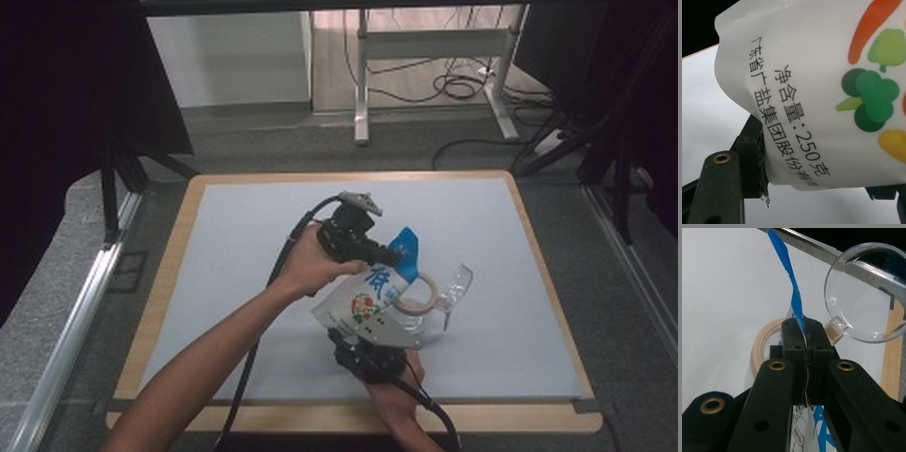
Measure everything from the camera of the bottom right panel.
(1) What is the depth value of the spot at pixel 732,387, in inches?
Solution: 9.5 inches
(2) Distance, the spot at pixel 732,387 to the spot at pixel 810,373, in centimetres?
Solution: 17.7 centimetres
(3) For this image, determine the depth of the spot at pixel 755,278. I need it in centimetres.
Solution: 33.1 centimetres
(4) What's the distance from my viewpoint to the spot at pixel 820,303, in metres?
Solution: 0.349 metres
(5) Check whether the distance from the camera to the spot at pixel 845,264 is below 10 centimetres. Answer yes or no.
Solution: No
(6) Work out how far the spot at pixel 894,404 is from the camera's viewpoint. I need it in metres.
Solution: 0.060 metres
